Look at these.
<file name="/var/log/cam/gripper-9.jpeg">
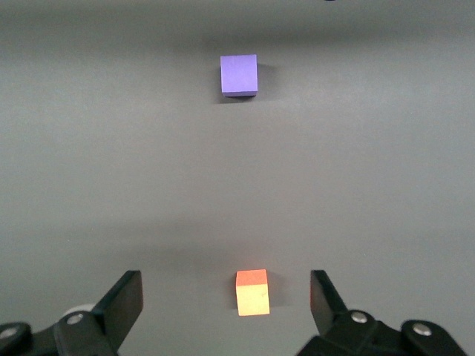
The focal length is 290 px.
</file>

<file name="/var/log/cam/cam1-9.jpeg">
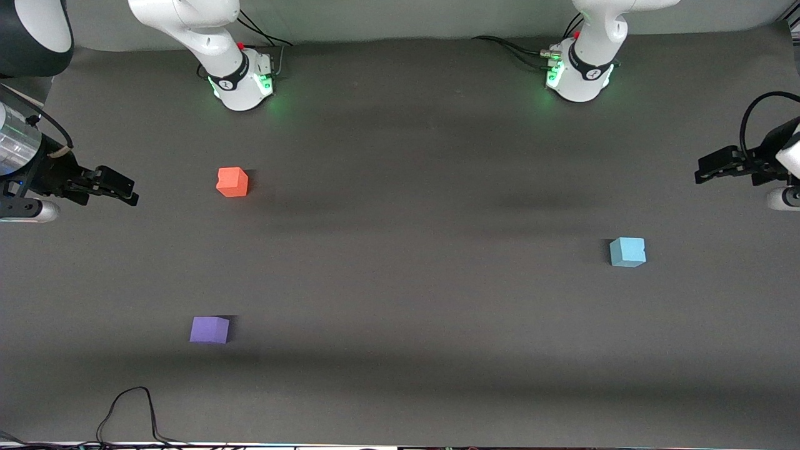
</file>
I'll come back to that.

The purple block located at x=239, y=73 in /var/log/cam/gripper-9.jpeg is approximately 63 millimeters in width.
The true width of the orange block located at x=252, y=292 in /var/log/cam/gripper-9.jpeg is 60 millimeters.
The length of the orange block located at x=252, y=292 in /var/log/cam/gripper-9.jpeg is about 84 millimeters.
